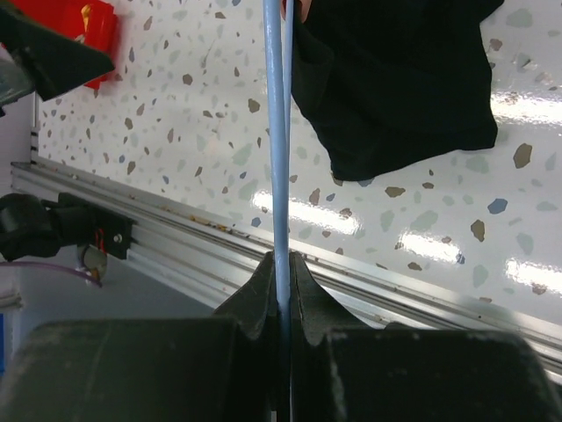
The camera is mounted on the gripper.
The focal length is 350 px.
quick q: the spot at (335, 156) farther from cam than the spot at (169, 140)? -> No
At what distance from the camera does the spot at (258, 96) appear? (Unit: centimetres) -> 40.8 cm
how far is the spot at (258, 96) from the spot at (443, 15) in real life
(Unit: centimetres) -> 20.6 cm
